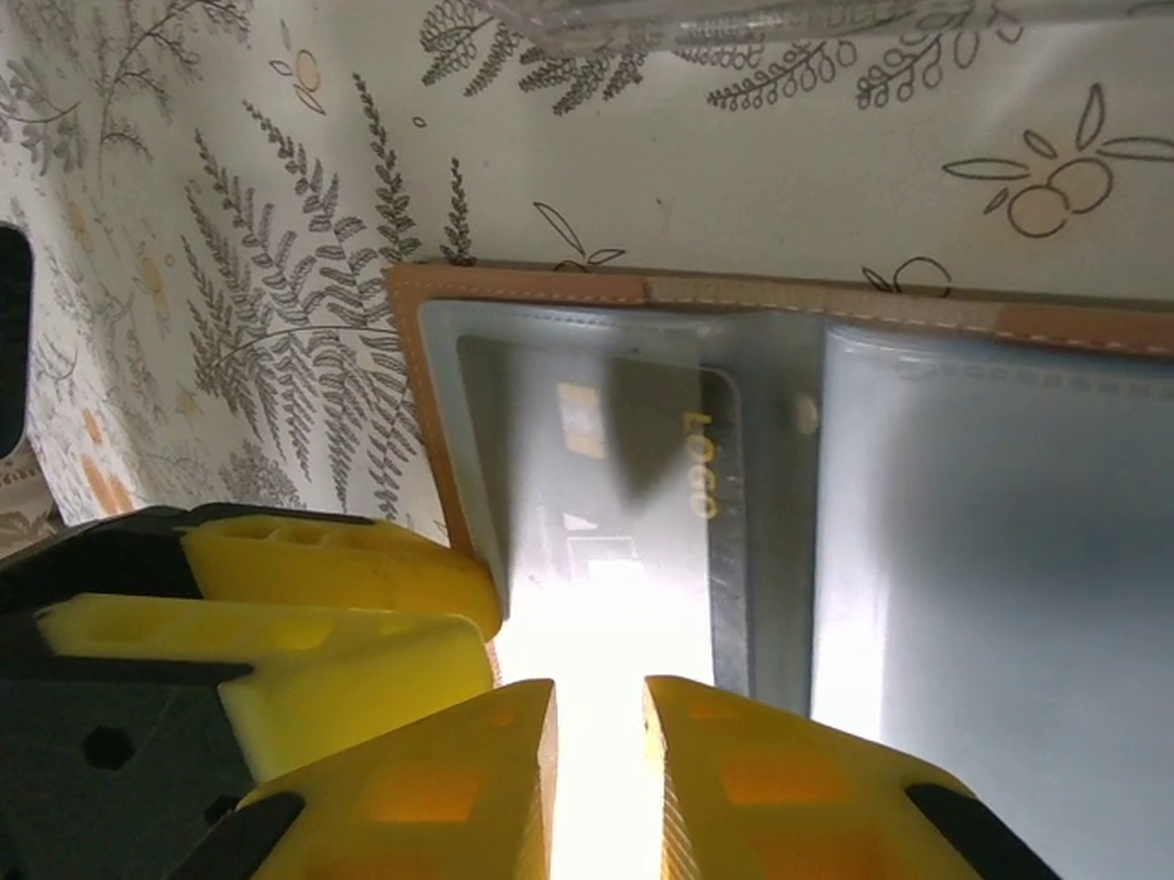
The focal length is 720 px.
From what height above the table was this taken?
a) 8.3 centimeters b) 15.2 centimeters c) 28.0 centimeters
a
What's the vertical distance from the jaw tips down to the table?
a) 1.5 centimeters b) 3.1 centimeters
b
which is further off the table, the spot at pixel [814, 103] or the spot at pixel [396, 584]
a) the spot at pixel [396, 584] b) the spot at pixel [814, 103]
a
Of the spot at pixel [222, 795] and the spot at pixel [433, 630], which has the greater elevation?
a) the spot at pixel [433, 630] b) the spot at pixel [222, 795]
b
